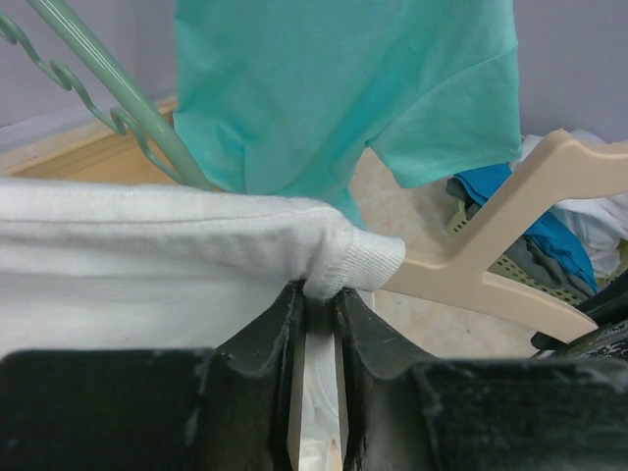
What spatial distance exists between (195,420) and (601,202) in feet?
2.39

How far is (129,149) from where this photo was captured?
63.6cm

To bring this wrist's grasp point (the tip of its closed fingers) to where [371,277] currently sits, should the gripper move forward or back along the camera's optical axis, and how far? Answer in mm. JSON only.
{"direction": "back", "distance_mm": 19}

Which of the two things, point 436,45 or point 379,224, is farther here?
point 379,224

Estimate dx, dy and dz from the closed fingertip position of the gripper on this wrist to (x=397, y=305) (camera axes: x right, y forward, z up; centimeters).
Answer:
(12.3, 45.4, -9.0)

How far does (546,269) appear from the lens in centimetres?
54.4

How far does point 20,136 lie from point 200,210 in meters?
0.71

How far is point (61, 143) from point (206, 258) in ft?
2.00

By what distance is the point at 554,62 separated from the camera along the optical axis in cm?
62.2

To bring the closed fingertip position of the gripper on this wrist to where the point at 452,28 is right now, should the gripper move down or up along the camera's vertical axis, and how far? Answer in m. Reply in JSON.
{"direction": "up", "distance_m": 0.179}

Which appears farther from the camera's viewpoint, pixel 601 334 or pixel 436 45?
pixel 436 45

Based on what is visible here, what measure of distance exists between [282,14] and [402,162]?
0.688ft

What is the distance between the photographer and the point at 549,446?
0.095 feet

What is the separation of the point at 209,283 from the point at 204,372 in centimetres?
10.9

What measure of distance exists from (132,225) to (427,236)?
59.3 cm

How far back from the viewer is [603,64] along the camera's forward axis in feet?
1.89

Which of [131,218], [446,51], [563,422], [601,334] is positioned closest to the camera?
[563,422]

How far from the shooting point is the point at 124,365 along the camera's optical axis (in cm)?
3.3

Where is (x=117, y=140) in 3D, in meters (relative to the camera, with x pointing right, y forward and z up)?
(-0.325, 0.612, 0.154)

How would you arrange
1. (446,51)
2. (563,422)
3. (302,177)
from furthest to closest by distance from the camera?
(302,177)
(446,51)
(563,422)

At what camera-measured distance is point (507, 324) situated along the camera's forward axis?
0.62m

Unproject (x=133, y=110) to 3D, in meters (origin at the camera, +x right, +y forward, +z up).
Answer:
(-0.088, 0.181, 0.060)

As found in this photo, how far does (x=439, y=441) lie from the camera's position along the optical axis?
0.098 feet

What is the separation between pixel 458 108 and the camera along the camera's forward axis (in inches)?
13.19

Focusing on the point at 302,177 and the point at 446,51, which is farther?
the point at 302,177

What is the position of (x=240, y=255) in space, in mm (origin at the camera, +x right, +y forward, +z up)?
(-26, 128, -6)

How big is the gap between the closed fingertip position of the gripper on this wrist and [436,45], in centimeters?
25.6
